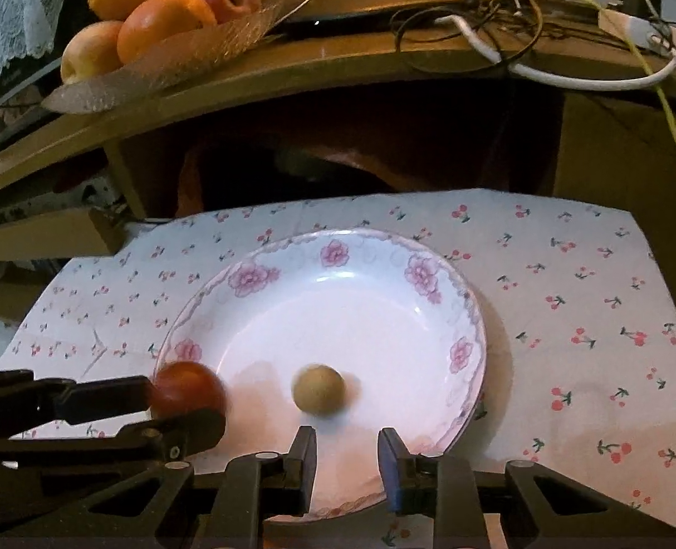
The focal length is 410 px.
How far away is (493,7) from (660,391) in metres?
0.361

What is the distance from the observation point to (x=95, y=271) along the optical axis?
1.254 ft

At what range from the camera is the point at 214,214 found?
1.285 feet

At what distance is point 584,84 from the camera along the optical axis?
0.220 meters

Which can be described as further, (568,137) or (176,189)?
(176,189)

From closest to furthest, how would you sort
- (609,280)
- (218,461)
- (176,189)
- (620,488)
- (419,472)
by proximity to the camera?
1. (419,472)
2. (620,488)
3. (218,461)
4. (609,280)
5. (176,189)

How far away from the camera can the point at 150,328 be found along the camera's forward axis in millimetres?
297

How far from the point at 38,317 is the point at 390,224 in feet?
1.188

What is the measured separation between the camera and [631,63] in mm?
224

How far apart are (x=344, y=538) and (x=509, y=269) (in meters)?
0.196

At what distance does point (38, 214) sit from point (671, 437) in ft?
2.201

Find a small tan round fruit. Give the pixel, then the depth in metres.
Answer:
(318,388), 0.201 metres

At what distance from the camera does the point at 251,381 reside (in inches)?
9.22

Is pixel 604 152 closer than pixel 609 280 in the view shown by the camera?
No

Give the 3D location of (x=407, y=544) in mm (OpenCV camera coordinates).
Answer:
(31, 119, 153)

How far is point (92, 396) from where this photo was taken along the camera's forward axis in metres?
0.160

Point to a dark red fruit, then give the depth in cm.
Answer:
(189, 396), 18.1 cm

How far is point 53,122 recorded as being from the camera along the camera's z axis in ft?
1.537

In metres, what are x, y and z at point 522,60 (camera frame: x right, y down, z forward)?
(0.124, -0.153, 0.238)

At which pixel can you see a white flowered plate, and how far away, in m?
(345, 302), 0.259 m
